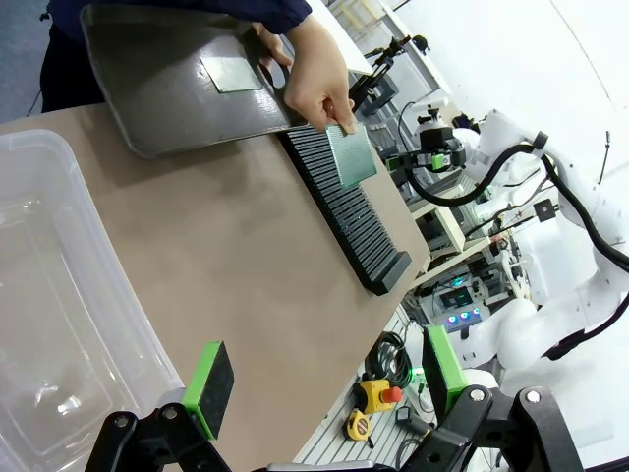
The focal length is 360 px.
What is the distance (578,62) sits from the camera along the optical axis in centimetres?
256.9

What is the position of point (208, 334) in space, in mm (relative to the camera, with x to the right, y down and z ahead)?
(-139, 123, 445)

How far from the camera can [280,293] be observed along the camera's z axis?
22.54 inches

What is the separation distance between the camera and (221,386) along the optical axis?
12.5cm

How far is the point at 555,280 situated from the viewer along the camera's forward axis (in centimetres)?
292.4

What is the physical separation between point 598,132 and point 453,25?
6.197ft

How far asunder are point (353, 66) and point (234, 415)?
4.556 ft

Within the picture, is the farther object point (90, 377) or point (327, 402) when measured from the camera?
point (327, 402)

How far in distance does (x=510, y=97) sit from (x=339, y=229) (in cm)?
338.7

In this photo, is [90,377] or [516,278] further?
[516,278]

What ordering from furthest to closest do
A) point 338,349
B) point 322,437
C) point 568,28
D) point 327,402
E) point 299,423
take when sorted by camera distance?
point 568,28 > point 322,437 > point 338,349 > point 327,402 > point 299,423

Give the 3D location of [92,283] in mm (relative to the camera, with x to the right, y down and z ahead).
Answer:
(-233, 45, 323)

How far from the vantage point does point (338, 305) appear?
0.67m

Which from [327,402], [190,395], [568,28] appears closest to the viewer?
[190,395]

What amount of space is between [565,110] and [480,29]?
122.4cm

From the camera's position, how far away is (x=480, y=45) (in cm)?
304.6

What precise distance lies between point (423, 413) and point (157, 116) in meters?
1.02

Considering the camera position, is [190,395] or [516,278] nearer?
[190,395]

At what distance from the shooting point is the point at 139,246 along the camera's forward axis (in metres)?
0.42

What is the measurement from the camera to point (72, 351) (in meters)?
0.30

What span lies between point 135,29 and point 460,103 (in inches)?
144.04

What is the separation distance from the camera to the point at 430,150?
666 mm

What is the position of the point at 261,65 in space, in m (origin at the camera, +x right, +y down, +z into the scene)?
(-0.103, -0.347, 0.642)
